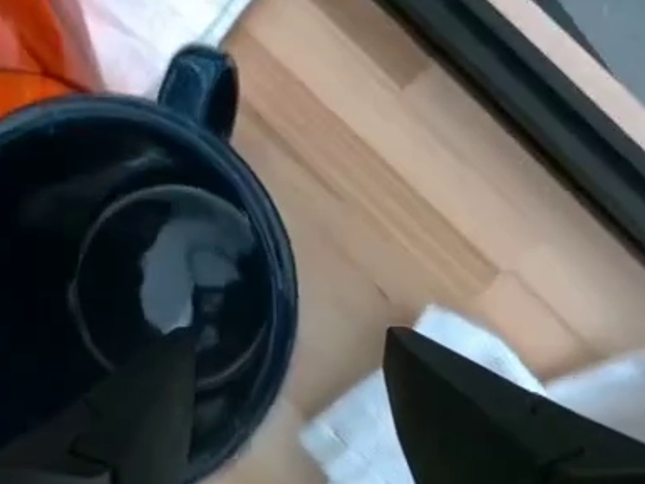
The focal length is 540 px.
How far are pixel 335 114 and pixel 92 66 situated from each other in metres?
0.094

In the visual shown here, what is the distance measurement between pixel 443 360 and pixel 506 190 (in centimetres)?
14.3

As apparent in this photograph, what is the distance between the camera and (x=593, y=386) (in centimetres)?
20.3

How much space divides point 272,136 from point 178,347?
142mm

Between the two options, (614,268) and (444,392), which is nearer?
(444,392)

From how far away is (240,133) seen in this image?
0.219 meters

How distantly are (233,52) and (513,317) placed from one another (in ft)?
0.496

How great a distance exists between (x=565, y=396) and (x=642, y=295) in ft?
0.171

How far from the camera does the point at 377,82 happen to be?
22.1 centimetres

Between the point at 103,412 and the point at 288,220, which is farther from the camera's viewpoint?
the point at 288,220

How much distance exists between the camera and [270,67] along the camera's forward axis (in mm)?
220

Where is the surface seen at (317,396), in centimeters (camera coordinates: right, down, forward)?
(-0.3, 6.1, 21.5)

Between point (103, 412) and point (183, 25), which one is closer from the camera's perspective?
point (103, 412)

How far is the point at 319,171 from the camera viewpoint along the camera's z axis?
21.9 centimetres

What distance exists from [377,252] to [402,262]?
10 millimetres

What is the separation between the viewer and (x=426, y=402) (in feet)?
0.297

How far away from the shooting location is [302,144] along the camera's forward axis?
0.219 metres

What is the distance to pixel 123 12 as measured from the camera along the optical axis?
21.4 centimetres

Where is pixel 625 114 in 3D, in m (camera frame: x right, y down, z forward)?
(0.106, -0.045, 0.208)

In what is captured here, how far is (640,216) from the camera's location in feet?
0.670

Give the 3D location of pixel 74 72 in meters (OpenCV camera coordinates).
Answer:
(-0.074, -0.051, 0.155)
